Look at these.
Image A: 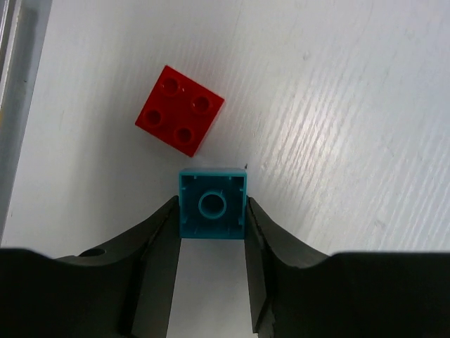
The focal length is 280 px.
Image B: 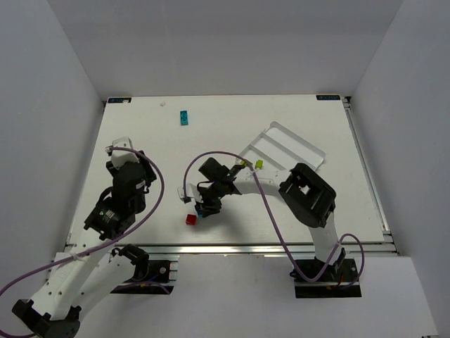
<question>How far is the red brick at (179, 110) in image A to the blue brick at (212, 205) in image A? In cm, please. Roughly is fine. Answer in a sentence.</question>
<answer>The direct distance between the red brick at (179, 110) in image A and the blue brick at (212, 205) in image A works out to 5 cm.</answer>
